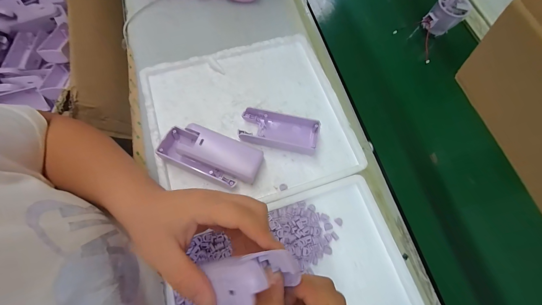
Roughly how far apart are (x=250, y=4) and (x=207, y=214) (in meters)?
0.426

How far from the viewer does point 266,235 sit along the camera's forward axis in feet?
0.583

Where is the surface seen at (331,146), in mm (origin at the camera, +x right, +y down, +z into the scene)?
(88, -9, 337)

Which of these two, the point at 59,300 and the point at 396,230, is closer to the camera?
the point at 59,300

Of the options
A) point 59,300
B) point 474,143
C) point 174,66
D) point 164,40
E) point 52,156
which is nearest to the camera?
point 59,300

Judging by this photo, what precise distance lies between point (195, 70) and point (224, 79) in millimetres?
49

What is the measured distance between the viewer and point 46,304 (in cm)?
15.1

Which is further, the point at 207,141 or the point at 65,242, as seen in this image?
the point at 207,141

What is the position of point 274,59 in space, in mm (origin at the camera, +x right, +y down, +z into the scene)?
(6, -155, 386)

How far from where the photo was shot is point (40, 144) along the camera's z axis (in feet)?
0.807

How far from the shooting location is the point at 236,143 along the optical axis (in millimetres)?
304

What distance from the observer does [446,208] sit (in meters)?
0.533

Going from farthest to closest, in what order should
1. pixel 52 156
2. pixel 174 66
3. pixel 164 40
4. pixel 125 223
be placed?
pixel 164 40, pixel 174 66, pixel 52 156, pixel 125 223

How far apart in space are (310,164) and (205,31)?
344mm

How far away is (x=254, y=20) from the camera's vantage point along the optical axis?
0.461 m

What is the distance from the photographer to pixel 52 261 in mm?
163

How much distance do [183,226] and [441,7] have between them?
0.547m

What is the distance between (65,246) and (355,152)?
321mm

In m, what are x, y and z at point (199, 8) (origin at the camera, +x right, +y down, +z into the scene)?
(-0.136, -0.273, 0.440)

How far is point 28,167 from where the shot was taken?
8.88 inches

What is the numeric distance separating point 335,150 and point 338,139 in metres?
0.018

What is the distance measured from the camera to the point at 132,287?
0.679ft

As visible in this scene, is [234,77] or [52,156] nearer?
[52,156]
